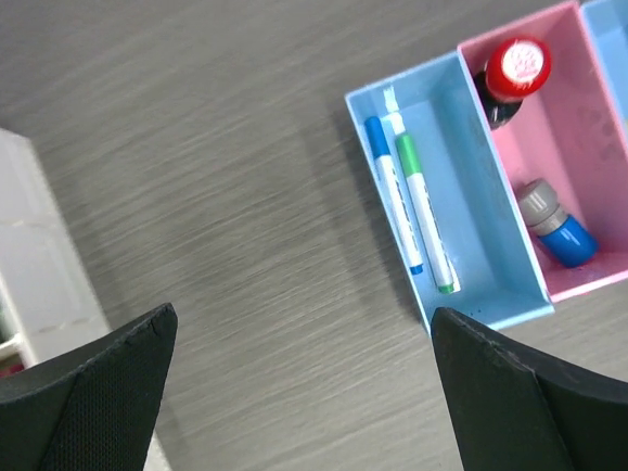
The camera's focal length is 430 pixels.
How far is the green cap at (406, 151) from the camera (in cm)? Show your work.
True span ~ 3.2 cm
Opposite edges: (401, 134), (413, 174)
Span in pixels = sqrt((413 - 401)**2 + (174 - 134)**2) = 42 px
Depth = focal length * true span / span in pixels = 430 * 3.2 / 42 = 32.8 cm
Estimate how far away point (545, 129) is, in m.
0.318
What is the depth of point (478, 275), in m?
0.328
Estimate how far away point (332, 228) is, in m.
0.339
